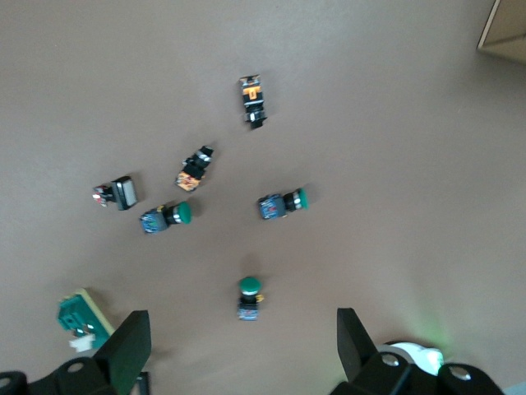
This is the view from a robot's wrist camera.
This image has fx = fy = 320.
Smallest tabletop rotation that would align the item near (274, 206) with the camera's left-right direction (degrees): 16 deg
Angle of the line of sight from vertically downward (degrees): 18 deg
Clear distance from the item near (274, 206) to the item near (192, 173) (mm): 96mm
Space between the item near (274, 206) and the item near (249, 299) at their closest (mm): 122mm
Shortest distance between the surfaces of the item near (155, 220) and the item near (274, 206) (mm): 110mm
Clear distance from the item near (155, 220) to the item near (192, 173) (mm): 21mm
